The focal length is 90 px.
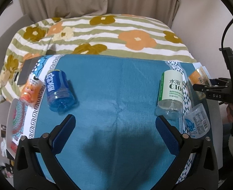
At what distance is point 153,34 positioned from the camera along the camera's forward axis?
0.642 metres

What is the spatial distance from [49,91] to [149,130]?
9.32 inches

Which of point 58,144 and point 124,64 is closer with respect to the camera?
point 58,144

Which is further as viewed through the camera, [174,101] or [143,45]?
[143,45]

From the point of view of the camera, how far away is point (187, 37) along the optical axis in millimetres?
663

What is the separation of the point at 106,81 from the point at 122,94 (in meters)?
0.052

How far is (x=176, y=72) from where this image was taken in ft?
0.621

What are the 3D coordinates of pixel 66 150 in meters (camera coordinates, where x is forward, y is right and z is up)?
(0.170, -0.117, -0.132)

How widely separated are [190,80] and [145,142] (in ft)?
0.661

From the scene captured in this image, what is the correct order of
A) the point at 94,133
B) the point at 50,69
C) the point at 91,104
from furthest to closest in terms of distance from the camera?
the point at 50,69 > the point at 91,104 > the point at 94,133

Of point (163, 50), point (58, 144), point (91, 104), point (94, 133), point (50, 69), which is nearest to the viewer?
point (58, 144)

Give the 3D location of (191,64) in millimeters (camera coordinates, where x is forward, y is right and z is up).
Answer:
(289, 315, 122)

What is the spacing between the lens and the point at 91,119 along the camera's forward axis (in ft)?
0.671

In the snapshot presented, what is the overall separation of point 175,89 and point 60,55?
38.4 centimetres

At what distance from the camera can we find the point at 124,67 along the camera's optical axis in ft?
0.871

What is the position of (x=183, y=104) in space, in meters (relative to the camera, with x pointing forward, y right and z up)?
(0.220, 0.191, -0.030)

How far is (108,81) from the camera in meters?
0.245

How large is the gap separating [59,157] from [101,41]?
0.678m

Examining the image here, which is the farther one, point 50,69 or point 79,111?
point 50,69

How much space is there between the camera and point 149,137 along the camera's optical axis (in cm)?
18.9

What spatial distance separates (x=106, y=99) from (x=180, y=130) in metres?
0.207

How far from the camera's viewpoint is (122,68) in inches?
10.38

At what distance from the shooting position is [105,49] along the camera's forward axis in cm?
55.2
